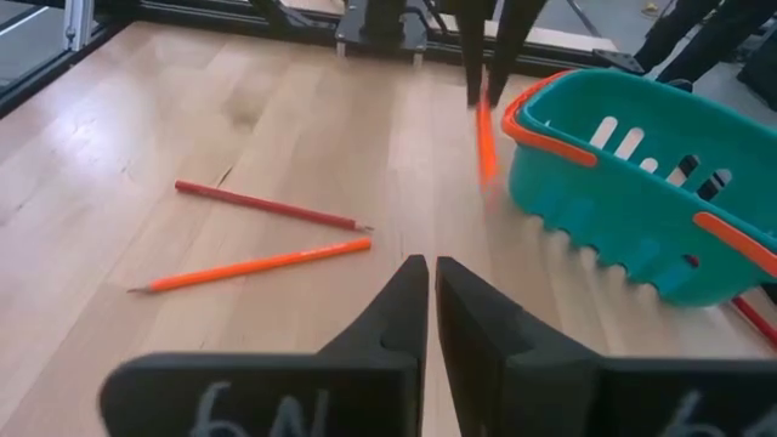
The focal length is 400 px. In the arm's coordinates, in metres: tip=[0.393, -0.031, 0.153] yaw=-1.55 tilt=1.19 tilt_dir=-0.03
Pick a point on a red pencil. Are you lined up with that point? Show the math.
Red pencil: at (270, 206)
Going straight down, the gripper lands: below the image
Gap right in the image ≈ -0.093 m
Gap up in the image ≈ 0.185 m
Image right, in the arm's axes = (cos(yaw), sin(yaw)) = (cos(-1.55), sin(-1.55)) = (0.021, -1.000)
Image up, in the arm's axes = (-sin(yaw), cos(yaw)) = (1.000, 0.021)
Move = gap right · image right + gap up · image up = -0.093 · (0.021, -1.000) + 0.185 · (1.000, 0.021) = (0.183, 0.097) m
Goal = tip + move = (0.393, -0.031) + (0.183, 0.097) = (0.576, 0.066) m
Distance to move = √(0.183² + 0.097²) = 0.207 m
Lined up (within 0.02 m)? 0.207 ≥ 0.02, so no
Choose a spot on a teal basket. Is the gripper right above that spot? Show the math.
Teal basket: at (631, 182)
Going straight down, the gripper lands: below the image
Gap right in the image ≈ 0.163 m
Gap up in the image ≈ 0.146 m
Image right, in the arm's axes = (cos(yaw), sin(yaw)) = (cos(-1.55), sin(-1.55)) = (0.021, -1.000)
Image up, in the arm's axes = (-sin(yaw), cos(yaw)) = (1.000, 0.021)
Move = gap right · image right + gap up · image up = 0.163 · (0.021, -1.000) + 0.146 · (1.000, 0.021) = (0.149, -0.160) m
Goal = tip + move = (0.393, -0.031) + (0.149, -0.160) = (0.542, -0.191) m
Distance to move = √(0.149² + (-0.160)²) = 0.219 m
Lined up (within 0.02 m)? 0.219 ≥ 0.02, so no
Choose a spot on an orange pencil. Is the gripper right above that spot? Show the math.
Orange pencil: at (253, 266)
Going straight down, the gripper lands: below the image
Gap right in the image ≈ -0.092 m
Gap up in the image ≈ 0.122 m
Image right, in the arm's axes = (cos(yaw), sin(yaw)) = (cos(-1.55), sin(-1.55)) = (0.021, -1.000)
Image up, in the arm's axes = (-sin(yaw), cos(yaw)) = (1.000, 0.021)
Move = gap right · image right + gap up · image up = -0.092 · (0.021, -1.000) + 0.122 · (1.000, 0.021) = (0.120, 0.095) m
Goal = tip + move = (0.393, -0.031) + (0.120, 0.095) = (0.513, 0.064) m
Distance to move = √(0.120² + 0.095²) = 0.153 m
Lined up (within 0.02 m)? 0.153 ≥ 0.02, so no
